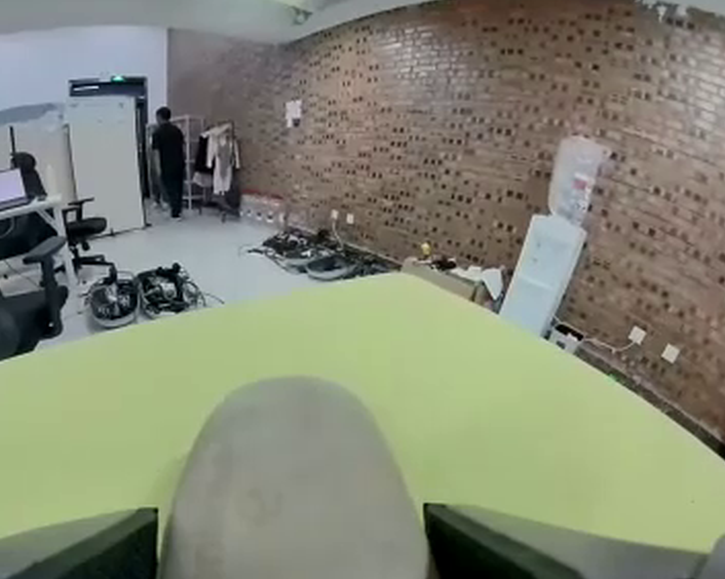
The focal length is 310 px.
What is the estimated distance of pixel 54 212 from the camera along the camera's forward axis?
131.2 centimetres

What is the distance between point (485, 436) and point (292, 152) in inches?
166.14

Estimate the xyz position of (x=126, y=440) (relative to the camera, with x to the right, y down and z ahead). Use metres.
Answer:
(-0.126, 0.078, 0.122)

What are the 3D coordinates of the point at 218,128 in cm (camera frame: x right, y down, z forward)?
(-201.9, -254.1, 429.9)

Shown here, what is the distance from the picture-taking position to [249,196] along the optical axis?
4446mm

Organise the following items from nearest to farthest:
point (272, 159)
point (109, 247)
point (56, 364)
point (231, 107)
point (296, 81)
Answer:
point (56, 364) → point (109, 247) → point (296, 81) → point (272, 159) → point (231, 107)

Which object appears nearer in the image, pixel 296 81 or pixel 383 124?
pixel 383 124

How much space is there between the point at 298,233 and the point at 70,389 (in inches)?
144.22

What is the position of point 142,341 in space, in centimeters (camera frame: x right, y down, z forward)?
(-18.0, 3.6, 21.3)

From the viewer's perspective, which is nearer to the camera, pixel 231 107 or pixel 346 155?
pixel 346 155

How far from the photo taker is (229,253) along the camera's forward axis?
293.5 cm

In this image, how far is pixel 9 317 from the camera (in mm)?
525

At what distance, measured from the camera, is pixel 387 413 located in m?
0.18

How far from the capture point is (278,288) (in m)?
2.28

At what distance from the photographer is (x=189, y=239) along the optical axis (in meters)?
3.34

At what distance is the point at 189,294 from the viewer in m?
1.81

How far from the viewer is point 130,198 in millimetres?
3548

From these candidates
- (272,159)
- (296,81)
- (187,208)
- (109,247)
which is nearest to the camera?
(109,247)

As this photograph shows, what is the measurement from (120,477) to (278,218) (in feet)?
13.79

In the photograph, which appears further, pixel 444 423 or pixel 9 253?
pixel 9 253

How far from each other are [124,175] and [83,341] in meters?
4.58

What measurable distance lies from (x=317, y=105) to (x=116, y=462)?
4.01 m

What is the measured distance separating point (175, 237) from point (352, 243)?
2.13 metres
